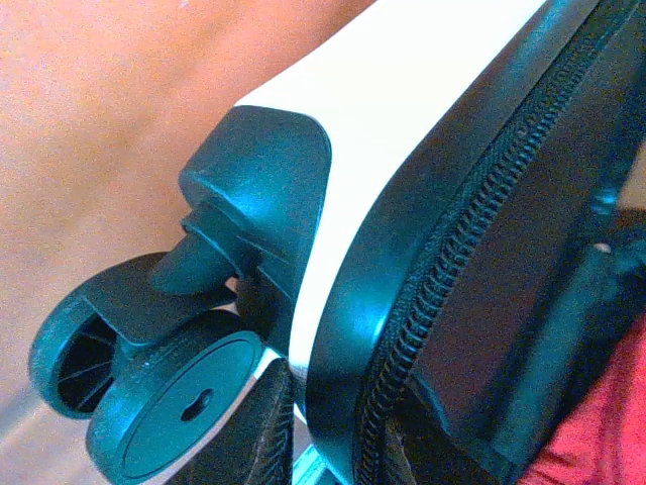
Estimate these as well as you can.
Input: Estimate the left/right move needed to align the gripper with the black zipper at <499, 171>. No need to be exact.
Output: Right 3 cm.
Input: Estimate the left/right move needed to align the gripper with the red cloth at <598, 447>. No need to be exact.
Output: Right 21 cm.
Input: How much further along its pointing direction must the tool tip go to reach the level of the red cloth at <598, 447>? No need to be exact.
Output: 13 cm.
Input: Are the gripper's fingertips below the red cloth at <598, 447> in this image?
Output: No.
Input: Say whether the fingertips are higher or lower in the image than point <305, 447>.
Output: Higher.
